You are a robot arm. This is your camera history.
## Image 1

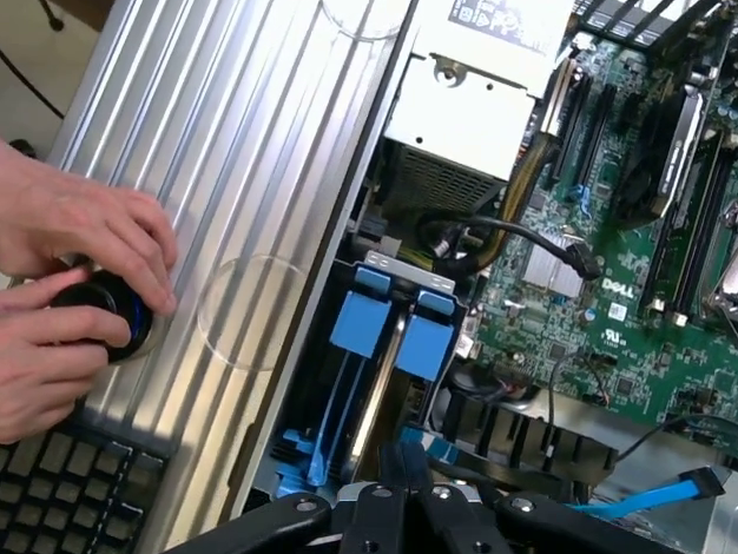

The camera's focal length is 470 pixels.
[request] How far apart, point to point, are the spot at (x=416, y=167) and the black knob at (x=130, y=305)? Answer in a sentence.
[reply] distance from the spot at (x=416, y=167) to the black knob at (x=130, y=305) is roughly 230 mm
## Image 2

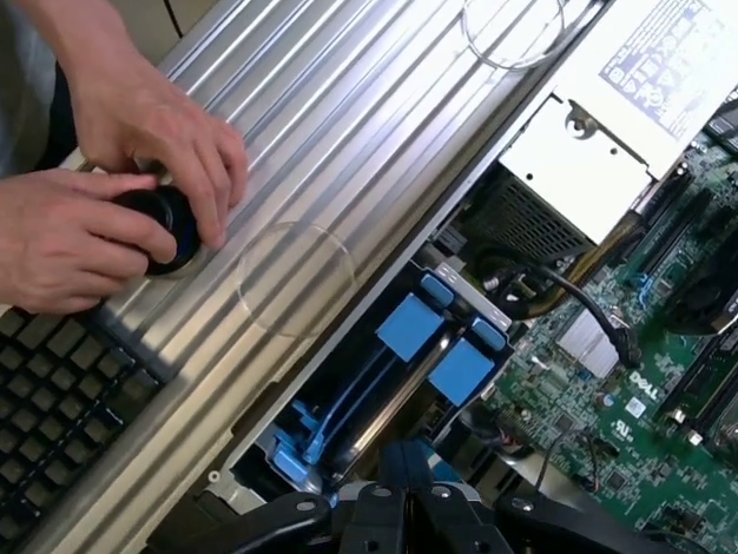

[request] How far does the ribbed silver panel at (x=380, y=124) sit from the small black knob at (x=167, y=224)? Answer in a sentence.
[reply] The vector from the small black knob at (x=167, y=224) to the ribbed silver panel at (x=380, y=124) has a length of 191 mm.
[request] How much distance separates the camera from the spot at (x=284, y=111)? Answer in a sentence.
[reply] The spot at (x=284, y=111) has a depth from the camera of 392 mm.
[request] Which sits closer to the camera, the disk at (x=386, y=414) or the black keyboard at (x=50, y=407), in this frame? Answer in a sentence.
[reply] Comparing the disk at (x=386, y=414) and the black keyboard at (x=50, y=407), the smaller distance from the camera belongs to the disk.
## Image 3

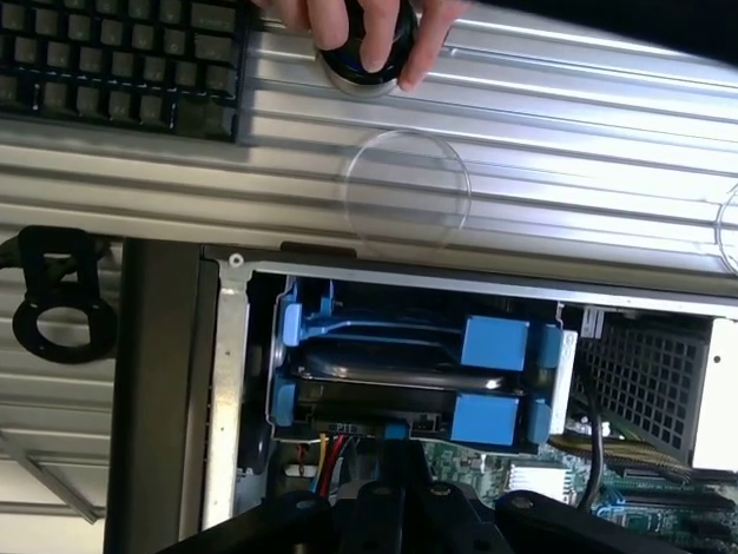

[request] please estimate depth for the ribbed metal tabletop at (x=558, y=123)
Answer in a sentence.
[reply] The estimated depth of the ribbed metal tabletop at (x=558, y=123) from the camera is 352 mm.
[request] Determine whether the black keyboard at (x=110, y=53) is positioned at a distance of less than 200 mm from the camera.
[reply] nope
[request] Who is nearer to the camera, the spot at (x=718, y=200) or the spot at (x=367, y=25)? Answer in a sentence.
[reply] Between the spot at (x=718, y=200) and the spot at (x=367, y=25), the lens is nearest to the spot at (x=367, y=25).
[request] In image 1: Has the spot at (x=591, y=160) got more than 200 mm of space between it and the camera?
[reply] yep
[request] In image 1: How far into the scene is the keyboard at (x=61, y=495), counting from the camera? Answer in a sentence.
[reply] The photo places the keyboard at (x=61, y=495) at a depth of 322 mm.
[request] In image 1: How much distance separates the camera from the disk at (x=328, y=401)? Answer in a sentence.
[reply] The disk at (x=328, y=401) is at a depth of 239 mm.
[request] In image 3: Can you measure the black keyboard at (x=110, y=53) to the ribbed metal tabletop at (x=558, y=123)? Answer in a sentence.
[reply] Measured point to point, the black keyboard at (x=110, y=53) and the ribbed metal tabletop at (x=558, y=123) are 314 mm apart.
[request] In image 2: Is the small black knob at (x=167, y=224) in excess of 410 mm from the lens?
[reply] nope
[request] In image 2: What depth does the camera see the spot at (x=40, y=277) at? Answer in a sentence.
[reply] The spot at (x=40, y=277) has a depth from the camera of 275 mm.
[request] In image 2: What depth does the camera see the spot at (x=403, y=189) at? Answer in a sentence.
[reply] From the lens, the spot at (x=403, y=189) is about 391 mm away.
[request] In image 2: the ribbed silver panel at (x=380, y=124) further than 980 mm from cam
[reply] nope
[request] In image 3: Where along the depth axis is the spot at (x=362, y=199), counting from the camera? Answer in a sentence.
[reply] The depth of the spot at (x=362, y=199) is 343 mm.
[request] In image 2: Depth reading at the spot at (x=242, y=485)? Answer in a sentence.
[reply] The photo places the spot at (x=242, y=485) at a depth of 196 mm.
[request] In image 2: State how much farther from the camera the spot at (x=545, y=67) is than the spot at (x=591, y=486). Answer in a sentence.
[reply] The distance from the camera to the spot at (x=545, y=67) exceeds that to the spot at (x=591, y=486) by 70 mm.
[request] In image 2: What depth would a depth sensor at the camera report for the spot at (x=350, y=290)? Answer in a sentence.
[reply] The range from the camera to the spot at (x=350, y=290) is 381 mm.
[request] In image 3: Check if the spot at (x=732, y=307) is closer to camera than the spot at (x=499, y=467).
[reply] yep
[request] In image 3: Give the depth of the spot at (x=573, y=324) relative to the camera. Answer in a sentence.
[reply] The depth at the spot at (x=573, y=324) is 213 mm.
